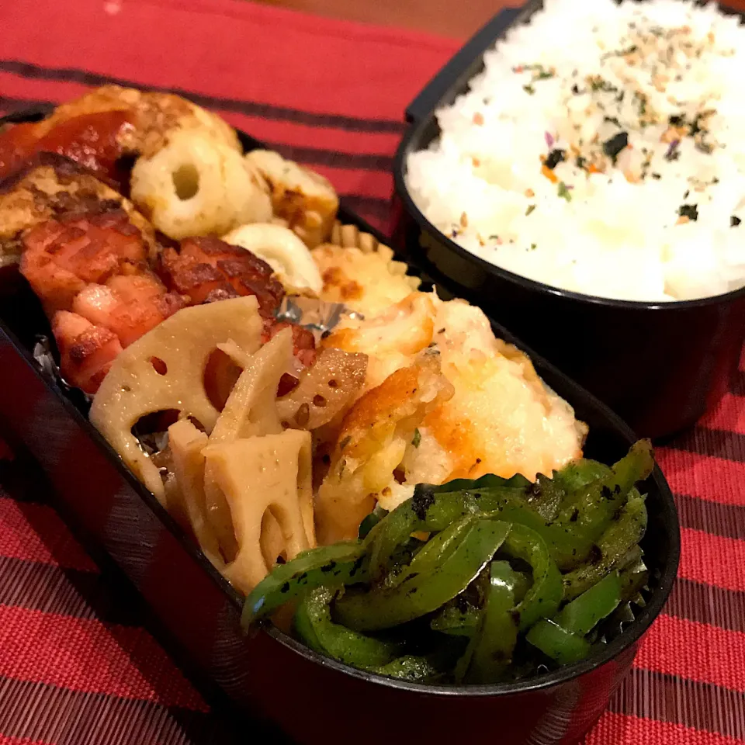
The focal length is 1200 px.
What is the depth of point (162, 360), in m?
0.29
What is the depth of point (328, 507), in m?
0.29
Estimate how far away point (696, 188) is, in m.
0.42
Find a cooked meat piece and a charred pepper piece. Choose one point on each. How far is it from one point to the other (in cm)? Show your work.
Cooked meat piece: at (95, 289), depth ≈ 31.4 cm
Charred pepper piece: at (426, 581), depth ≈ 25.5 cm
Offset in the image plane ≈ 10.8 cm
Depth offset = 31.4 - 25.5 = 5.9 cm
Distance = √(offset in the image plane² + depth offset²) = √(10.8² + 5.9²) = 12.3 cm
